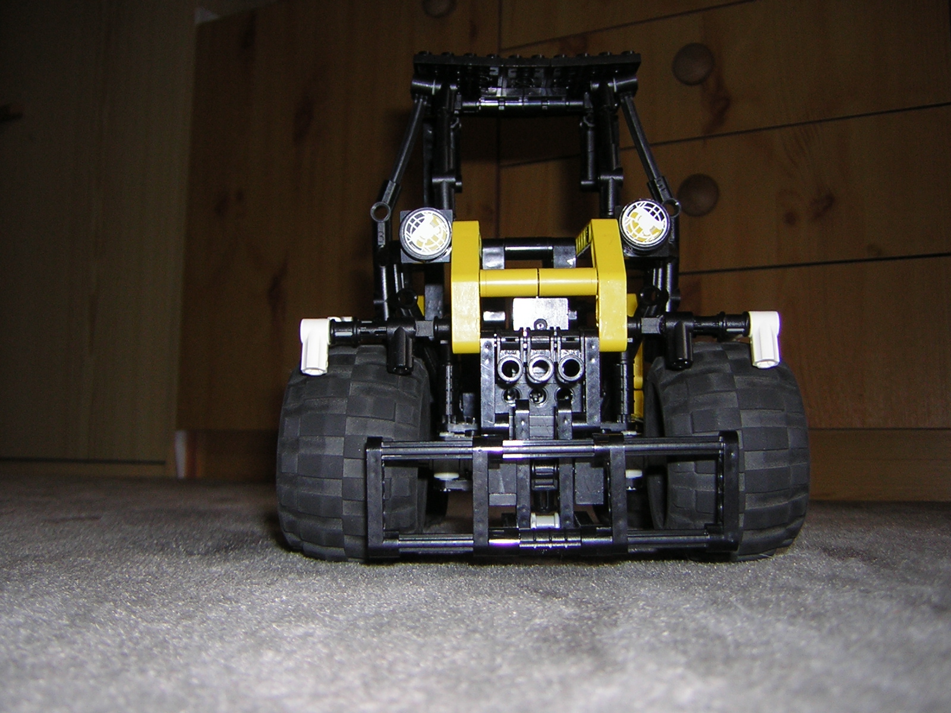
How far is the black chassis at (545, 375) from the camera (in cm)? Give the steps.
Endpoints: (529, 56), (529, 552)
Actual span ≈ 19.3 cm
Span in pixels = 552 − 56 = 496 px
Focal length ≈ 990 px
Distance = focal length × actual span / span in pixels = 990 × 19.3 / 496 = 38.5 cm
